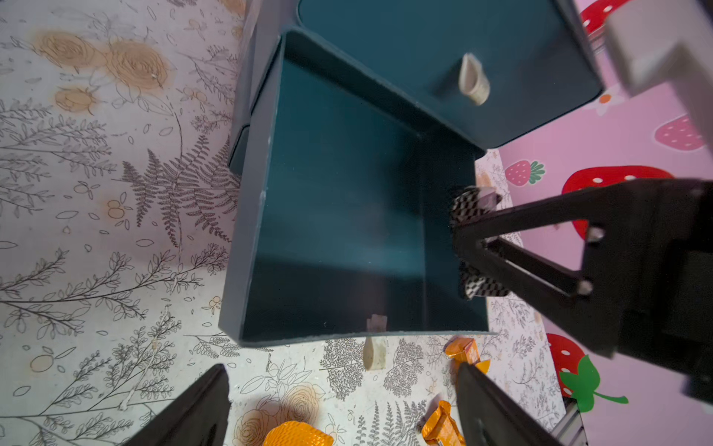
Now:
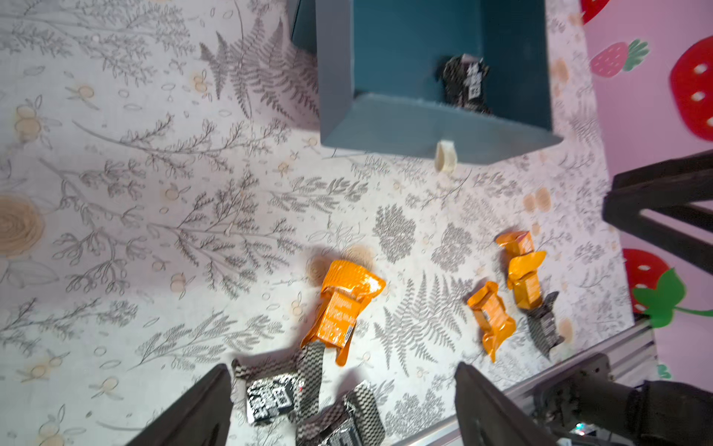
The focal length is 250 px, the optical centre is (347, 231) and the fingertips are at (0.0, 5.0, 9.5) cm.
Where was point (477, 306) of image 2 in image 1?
[432, 436]
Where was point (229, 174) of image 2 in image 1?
[140, 321]
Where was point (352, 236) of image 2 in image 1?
[296, 375]
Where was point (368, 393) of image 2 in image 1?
out of view
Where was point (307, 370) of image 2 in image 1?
out of view
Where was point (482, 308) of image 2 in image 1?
[437, 438]
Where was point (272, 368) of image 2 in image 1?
out of view
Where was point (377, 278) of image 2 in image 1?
[323, 434]
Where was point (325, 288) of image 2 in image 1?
out of view
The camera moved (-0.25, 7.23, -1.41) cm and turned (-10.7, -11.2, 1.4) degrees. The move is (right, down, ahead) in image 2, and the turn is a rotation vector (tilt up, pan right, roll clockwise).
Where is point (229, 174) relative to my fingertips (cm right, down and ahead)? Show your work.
In image 1: (140, 321)
Lens distortion: small, but non-square pixels can throw off triangulation
Depth ≈ 21.9 cm
Right of the camera ≈ -10.3 cm
Down from the camera ≈ -4.7 cm
From the fingertips = (right, down, depth) - fingertips = (-10.3, -4.7, 21.9) - (0.0, 5.0, 9.5) = (-10.3, -9.7, 12.4) cm
Between the fingers? no
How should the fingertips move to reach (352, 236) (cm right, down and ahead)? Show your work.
In image 1: (296, 375)
Lens distortion: small, but non-square pixels can throw off triangulation
Depth ≈ 25.8 cm
Right of the camera = (x - centre x) · depth / focal length = (352 - 347) · 25.8 / 250 = 0.5 cm
Down from the camera = (y - centre y) · depth / focal length = (236 - 231) · 25.8 / 250 = 0.5 cm
From the fingertips = (right, down, depth) - fingertips = (0.5, 0.5, 25.8) - (0.0, 5.0, 9.5) = (0.5, -4.5, 16.3) cm
Between the fingers? no
